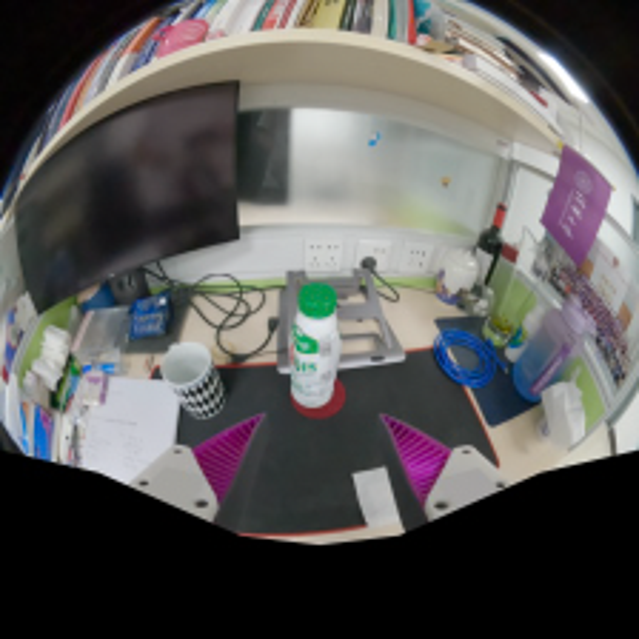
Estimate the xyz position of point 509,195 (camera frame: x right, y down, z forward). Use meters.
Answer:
(0.489, -0.319, 0.440)

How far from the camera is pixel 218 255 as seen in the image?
501mm

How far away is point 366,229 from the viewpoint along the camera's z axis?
51.9cm

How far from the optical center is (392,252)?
54.1 centimetres

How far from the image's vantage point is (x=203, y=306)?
20.32 inches

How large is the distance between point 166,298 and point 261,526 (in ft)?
1.453

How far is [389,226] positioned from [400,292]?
165 mm

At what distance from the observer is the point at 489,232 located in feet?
1.575

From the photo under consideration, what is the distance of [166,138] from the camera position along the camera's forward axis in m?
0.250

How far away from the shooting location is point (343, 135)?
0.384 meters

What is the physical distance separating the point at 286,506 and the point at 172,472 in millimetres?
247

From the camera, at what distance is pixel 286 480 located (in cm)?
27.0

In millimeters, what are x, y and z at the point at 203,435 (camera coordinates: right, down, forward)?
(-170, 170, 304)

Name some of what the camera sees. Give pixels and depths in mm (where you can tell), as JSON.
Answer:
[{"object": "dark monitor", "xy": [129, 186], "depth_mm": 269}, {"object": "small striped cup", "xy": [192, 380]}, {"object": "dark bottle", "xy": [489, 266], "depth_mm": 508}, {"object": "white bottle", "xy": [318, 346], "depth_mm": 263}, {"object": "red coaster", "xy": [318, 412], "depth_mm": 347}]

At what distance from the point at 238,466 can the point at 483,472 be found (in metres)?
0.101

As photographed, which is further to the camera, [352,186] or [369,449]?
[352,186]

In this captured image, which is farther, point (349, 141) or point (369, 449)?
point (349, 141)

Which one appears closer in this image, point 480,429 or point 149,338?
point 480,429
